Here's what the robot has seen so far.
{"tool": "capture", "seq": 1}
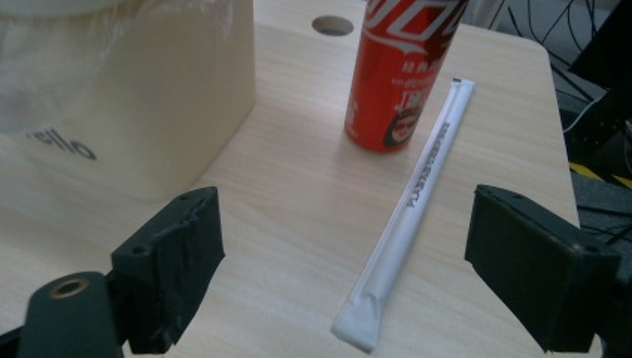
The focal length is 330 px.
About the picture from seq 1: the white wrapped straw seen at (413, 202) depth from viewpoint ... 23.4 cm
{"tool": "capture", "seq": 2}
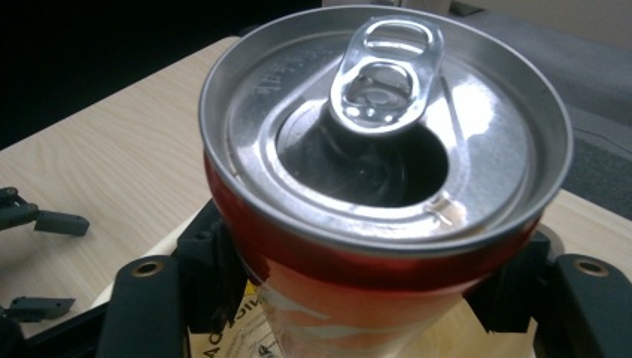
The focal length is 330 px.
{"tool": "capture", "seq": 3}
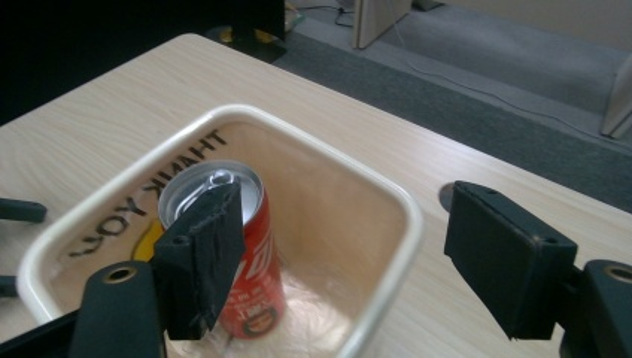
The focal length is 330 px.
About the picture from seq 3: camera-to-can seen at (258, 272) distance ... 18.9 cm
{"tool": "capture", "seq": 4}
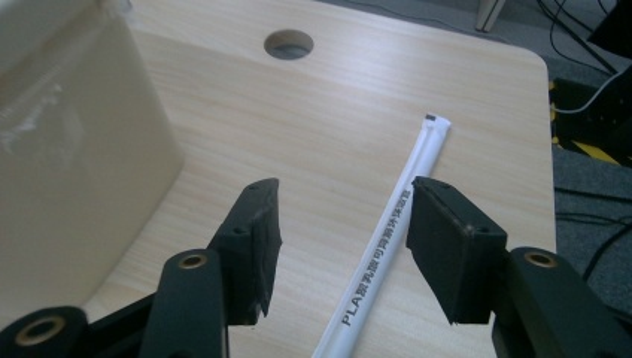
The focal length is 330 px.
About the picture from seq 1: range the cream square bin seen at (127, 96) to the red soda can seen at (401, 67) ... 15.2 cm
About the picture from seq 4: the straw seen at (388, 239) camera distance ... 21.6 cm
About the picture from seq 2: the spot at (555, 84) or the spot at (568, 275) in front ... the spot at (568, 275)
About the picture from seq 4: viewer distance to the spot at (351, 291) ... 20.1 cm
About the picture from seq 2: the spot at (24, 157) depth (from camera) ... 39.0 cm
